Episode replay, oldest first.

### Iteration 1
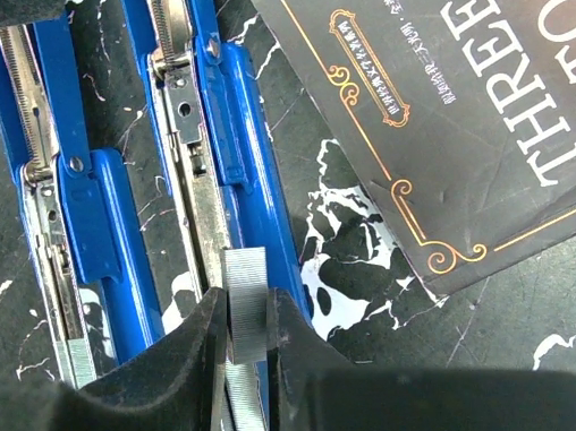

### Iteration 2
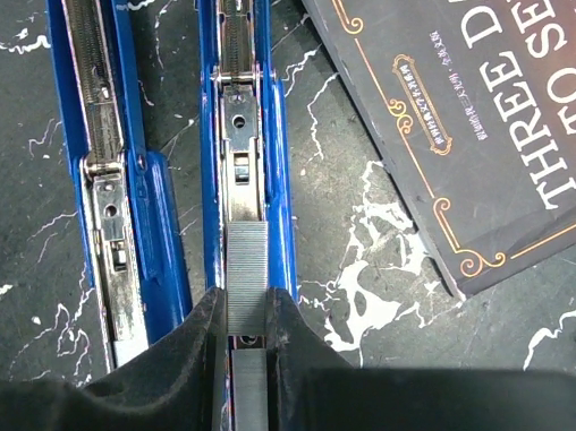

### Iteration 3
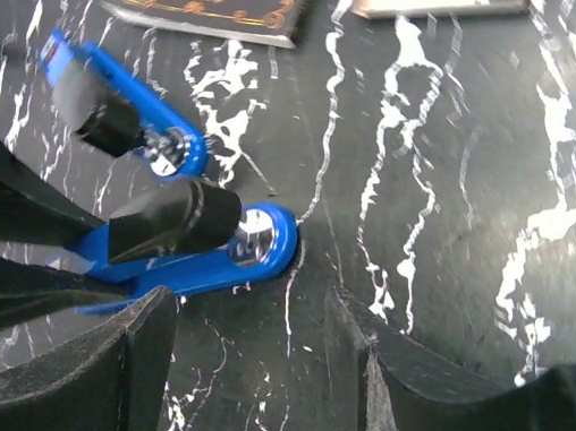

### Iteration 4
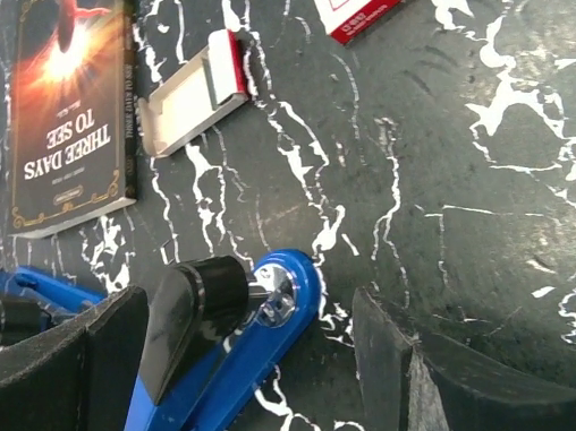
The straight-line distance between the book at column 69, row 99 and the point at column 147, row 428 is 26 cm.
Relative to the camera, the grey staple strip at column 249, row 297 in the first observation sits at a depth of 14 cm.
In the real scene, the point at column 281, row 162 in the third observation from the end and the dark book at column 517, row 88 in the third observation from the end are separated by 9 cm, point to point.
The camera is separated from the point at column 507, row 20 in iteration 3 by 20 cm.
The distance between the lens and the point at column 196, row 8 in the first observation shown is 15 cm.
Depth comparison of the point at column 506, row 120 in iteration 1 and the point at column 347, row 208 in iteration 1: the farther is the point at column 347, row 208 in iteration 1.
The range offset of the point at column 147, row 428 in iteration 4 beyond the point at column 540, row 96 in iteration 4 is 4 cm.
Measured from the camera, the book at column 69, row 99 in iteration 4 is 36 cm away.
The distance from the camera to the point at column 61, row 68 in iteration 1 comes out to 17 cm.
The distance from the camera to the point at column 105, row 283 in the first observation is 18 cm.
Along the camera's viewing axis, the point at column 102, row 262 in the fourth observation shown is 33 cm out.
